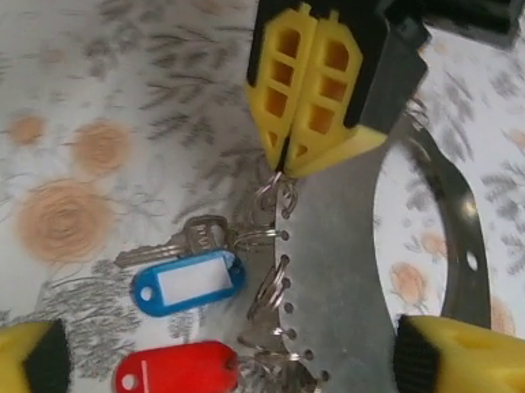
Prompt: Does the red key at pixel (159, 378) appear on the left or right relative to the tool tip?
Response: Left

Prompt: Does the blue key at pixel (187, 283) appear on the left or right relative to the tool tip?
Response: Left

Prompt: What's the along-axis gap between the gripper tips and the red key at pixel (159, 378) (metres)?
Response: 0.076 m

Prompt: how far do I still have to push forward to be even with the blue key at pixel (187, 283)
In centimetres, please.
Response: 11.1 cm

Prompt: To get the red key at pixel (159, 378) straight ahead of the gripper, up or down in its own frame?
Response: Down

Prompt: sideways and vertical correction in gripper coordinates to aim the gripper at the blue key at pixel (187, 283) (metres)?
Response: 0.017 m to the left and 0.081 m down

